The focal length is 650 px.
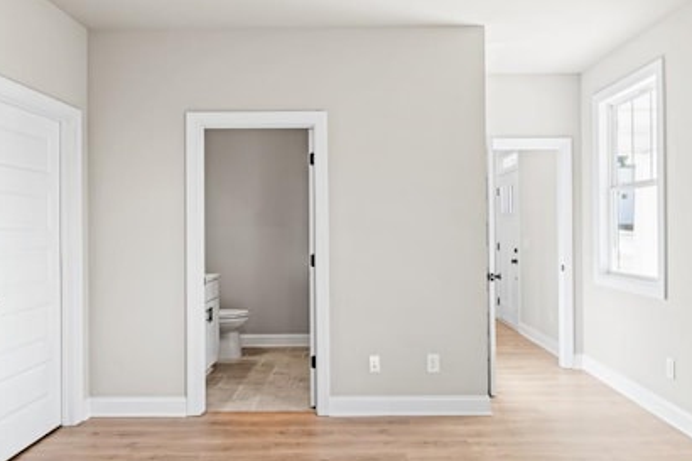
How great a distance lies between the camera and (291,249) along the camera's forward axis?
736 cm

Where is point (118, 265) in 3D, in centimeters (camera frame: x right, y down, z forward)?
(-154, 24, 443)

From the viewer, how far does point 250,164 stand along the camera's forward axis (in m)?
7.36

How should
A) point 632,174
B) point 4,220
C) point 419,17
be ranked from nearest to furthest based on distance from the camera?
point 4,220
point 419,17
point 632,174

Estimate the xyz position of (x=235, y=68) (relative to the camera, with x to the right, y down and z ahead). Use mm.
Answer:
(-754, -1106, 4443)

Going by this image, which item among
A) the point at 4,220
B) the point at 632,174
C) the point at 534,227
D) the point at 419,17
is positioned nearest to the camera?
the point at 4,220

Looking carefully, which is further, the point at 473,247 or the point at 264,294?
the point at 264,294

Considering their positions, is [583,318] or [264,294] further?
[264,294]

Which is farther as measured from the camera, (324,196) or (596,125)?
(596,125)

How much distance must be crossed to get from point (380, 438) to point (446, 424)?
50 centimetres

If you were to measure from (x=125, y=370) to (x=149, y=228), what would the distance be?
3.21 feet

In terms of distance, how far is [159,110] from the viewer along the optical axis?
445 centimetres

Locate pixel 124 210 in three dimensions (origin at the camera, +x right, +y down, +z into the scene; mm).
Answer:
(-1510, -137, 4432)

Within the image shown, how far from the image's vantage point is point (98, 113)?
4448mm

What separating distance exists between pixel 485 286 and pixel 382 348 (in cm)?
82

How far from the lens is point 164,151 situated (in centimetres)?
443

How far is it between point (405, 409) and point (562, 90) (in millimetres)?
3223

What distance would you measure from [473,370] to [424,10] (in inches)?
93.5

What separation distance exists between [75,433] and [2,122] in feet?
6.35

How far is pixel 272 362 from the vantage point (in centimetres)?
626

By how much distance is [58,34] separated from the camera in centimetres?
402

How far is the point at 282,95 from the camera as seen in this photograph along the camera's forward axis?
4.44 m

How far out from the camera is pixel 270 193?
24.2 feet
